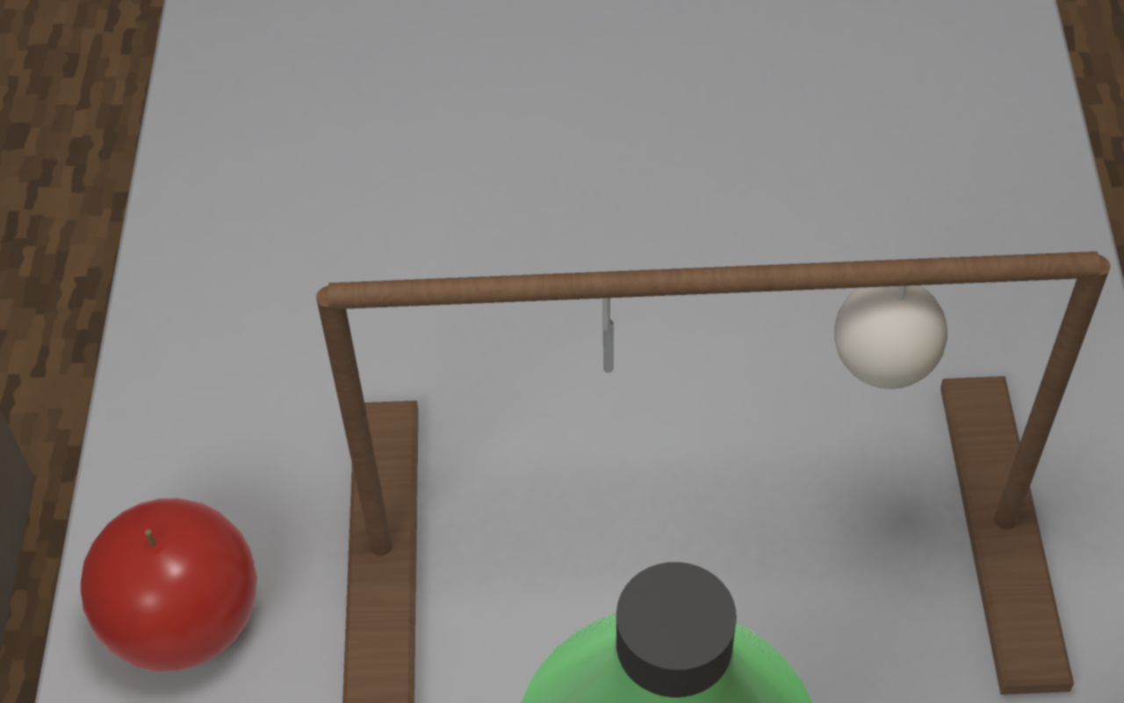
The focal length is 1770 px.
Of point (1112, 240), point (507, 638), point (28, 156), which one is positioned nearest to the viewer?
point (507, 638)

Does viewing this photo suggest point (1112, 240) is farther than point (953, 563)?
Yes

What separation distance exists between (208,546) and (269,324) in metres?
0.17

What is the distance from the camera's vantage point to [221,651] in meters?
0.76

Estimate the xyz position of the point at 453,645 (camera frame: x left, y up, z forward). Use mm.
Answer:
(48, -129, 782)

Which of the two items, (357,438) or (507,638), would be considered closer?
(357,438)

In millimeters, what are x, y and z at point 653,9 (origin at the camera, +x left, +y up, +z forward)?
(-52, 196, 1015)

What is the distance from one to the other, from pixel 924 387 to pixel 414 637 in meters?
0.27

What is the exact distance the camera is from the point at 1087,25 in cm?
192.2

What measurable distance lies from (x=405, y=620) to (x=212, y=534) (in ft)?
0.31

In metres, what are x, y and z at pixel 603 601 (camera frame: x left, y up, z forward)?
(-0.019, -0.112, 0.793)

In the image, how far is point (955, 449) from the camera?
82.6 cm

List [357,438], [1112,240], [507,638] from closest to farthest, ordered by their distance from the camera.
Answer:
1. [357,438]
2. [507,638]
3. [1112,240]

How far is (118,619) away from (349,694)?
4.00 inches

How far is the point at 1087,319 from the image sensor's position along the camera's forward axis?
0.67 meters

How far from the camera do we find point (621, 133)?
3.146 feet

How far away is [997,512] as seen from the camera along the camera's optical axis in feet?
2.60

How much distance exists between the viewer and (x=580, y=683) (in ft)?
1.56

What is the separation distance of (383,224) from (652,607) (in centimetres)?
51.2

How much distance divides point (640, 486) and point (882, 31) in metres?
0.33

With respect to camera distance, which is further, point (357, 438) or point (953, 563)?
point (953, 563)

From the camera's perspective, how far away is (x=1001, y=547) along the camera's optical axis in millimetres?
791

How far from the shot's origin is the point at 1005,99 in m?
0.97
